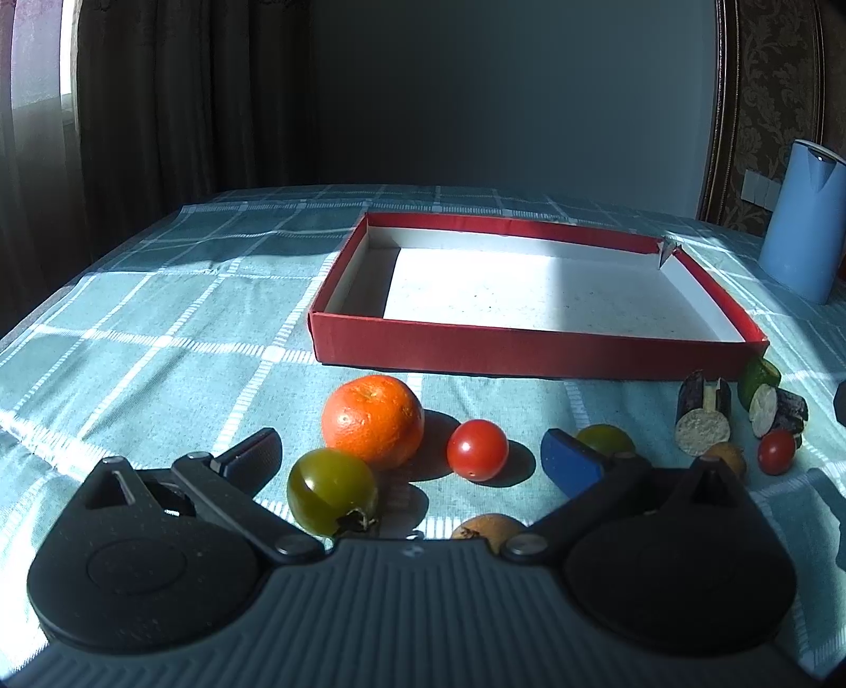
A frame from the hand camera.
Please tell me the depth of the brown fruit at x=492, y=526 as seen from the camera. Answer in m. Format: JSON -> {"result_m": 0.116}
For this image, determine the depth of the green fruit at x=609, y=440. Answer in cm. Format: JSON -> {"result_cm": 14.3}
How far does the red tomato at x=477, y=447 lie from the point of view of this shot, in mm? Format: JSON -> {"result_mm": 154}
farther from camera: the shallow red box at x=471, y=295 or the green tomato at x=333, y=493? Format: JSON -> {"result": "shallow red box"}
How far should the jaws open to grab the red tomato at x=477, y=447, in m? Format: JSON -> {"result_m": 0.025}
